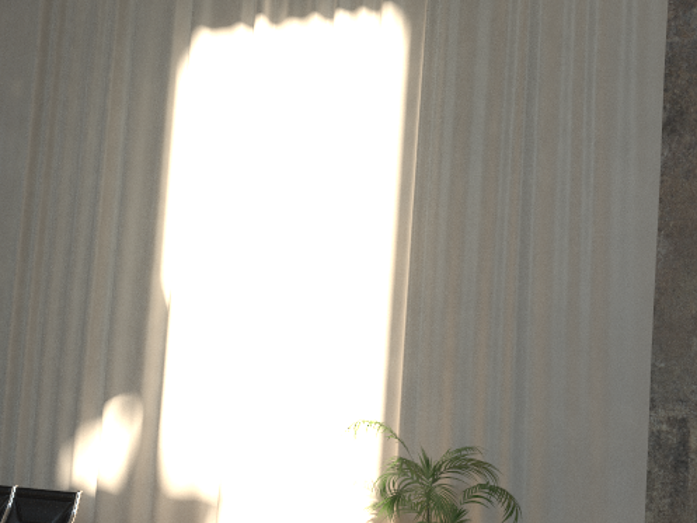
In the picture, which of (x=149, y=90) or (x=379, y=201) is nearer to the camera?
(x=379, y=201)

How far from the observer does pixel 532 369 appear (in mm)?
8086

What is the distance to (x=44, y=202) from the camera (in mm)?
10066

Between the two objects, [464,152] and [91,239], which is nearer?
[464,152]

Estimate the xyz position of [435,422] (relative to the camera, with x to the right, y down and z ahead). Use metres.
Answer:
(0.58, 1.09, 8.29)

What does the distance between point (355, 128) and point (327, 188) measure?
0.47m

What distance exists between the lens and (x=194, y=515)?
8908 millimetres

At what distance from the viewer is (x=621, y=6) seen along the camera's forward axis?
8260mm

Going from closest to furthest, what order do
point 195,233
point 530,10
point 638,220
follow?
point 638,220 → point 530,10 → point 195,233

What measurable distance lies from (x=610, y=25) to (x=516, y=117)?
0.81 m

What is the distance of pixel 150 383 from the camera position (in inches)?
367

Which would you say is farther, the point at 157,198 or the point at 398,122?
the point at 157,198

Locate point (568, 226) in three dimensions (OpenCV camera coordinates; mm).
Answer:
(1411, -215, 8142)

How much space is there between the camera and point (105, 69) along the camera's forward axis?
10083mm

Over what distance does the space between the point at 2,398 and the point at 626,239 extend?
519 cm

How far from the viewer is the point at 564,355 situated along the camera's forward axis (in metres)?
7.99

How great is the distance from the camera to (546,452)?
7910 millimetres

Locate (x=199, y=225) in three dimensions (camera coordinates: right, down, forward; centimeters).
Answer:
(-113, -28, 940)

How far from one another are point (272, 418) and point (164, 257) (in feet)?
5.30

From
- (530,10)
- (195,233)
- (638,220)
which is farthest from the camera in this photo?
(195,233)

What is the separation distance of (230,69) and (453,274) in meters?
2.48

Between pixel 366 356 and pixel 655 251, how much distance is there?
2019 mm

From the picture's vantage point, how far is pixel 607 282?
794cm
